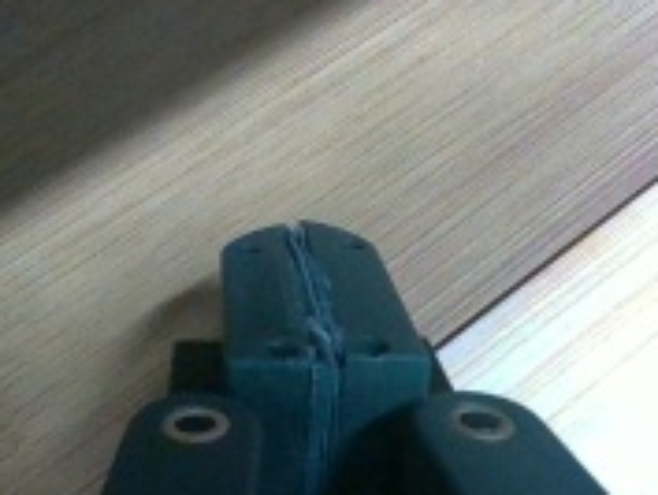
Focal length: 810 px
Q1. Which of the two, the surface at (184, 277) or the surface at (459, 418), is further from the camera?
A: the surface at (184, 277)
B: the surface at (459, 418)
A1. A

Q2. Report the depth value at the surface at (641, 76).
A: 239 mm
B: 702 mm
C: 410 mm
D: 140 mm
A2. D

Q3. I'm checking: the surface at (529, 485) further than 30 mm from the camera?
A: No
B: Yes
A3. B

Q4. Camera distance of the surface at (276, 128)?
A: 82 mm
B: 31 mm
C: 134 mm
D: 50 mm
A4. C

Q5. Determine whether the surface at (98, 310) is positioned at a distance of less than 50 mm from the camera.
A: Yes
B: No
A5. B

Q6. How far from the surface at (529, 485) is the surface at (641, 76)?
A: 94 mm
B: 133 mm
A6. A

